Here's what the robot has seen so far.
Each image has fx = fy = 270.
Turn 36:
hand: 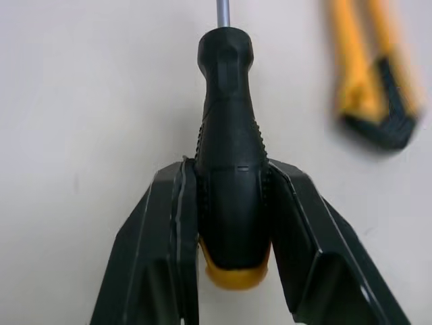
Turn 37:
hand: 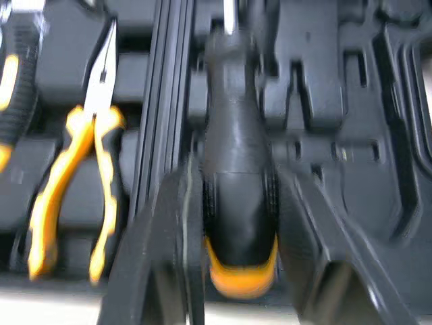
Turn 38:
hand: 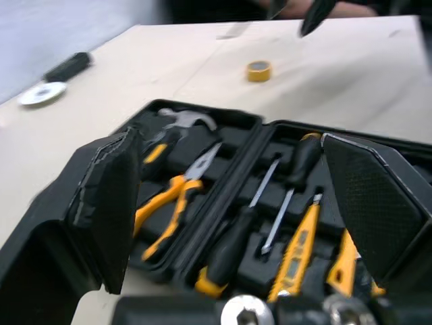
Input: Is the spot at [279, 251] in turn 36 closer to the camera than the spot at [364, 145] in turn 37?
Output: yes
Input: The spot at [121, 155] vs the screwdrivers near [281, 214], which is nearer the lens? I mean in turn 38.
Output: the spot at [121, 155]
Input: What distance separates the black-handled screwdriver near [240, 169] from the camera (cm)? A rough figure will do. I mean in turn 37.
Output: 8 cm
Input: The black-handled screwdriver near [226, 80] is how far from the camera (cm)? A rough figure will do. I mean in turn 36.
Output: 9 cm
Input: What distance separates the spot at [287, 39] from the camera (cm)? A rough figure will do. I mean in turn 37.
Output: 16 cm
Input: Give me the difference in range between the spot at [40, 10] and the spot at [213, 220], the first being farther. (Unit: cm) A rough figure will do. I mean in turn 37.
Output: 10 cm
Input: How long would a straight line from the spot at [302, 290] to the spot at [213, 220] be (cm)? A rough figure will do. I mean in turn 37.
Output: 3 cm
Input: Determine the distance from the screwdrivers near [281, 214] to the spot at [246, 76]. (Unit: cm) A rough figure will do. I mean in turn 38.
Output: 31 cm
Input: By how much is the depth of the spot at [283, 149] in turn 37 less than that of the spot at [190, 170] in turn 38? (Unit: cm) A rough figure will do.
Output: 13 cm
